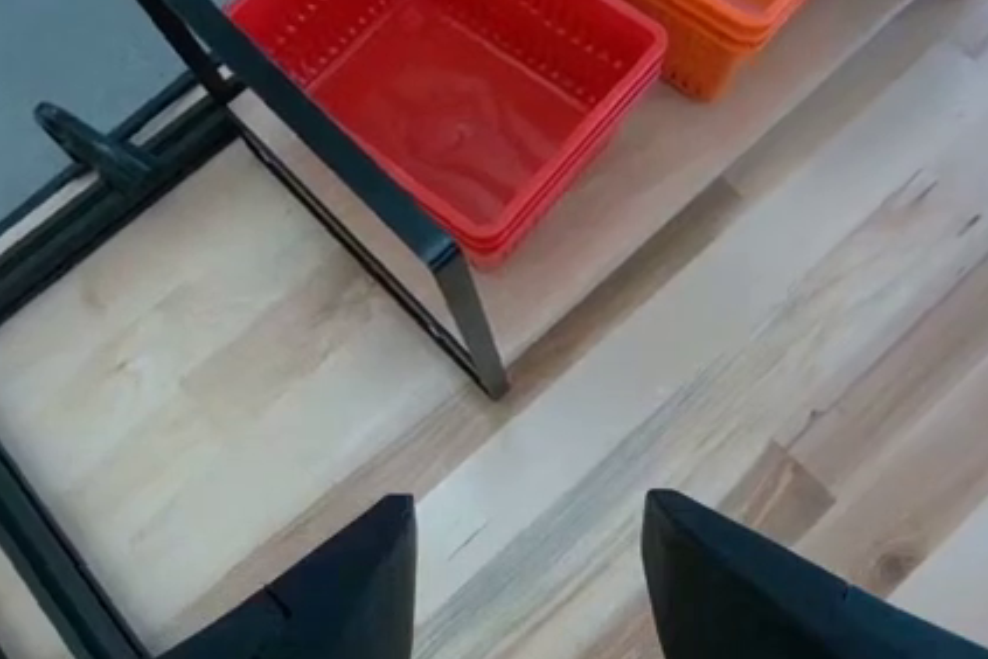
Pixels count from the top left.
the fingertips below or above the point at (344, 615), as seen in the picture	above
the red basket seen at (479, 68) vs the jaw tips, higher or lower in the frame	higher
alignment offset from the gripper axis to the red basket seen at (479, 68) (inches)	left by 0.0 / up by 3.1
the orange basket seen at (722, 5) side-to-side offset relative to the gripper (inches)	right by 3.8
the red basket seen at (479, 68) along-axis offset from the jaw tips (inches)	12.2
